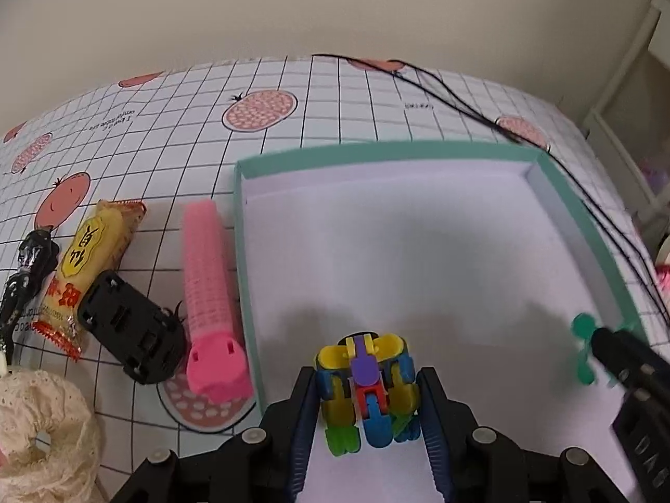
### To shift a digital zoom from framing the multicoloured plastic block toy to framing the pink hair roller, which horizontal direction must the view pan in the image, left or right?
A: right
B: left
B

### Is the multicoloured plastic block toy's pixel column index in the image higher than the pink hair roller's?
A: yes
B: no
A

